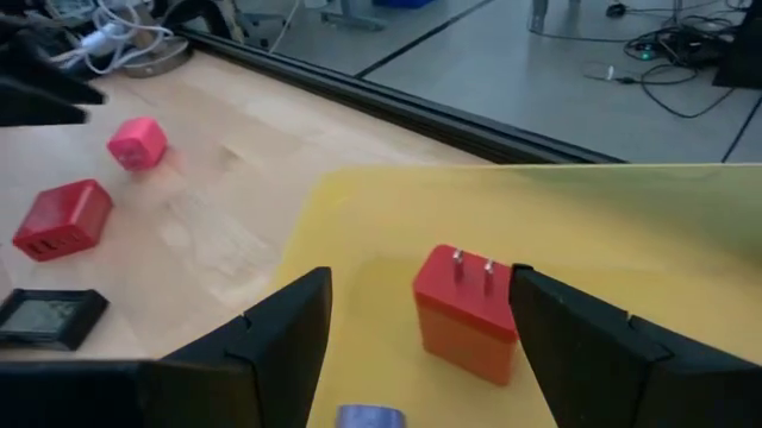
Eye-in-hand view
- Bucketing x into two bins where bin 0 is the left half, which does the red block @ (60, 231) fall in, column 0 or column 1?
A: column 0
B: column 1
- A: column 0
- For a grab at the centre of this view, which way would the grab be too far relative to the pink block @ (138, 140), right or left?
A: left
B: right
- B: right
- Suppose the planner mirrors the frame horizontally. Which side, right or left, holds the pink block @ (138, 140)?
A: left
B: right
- B: right
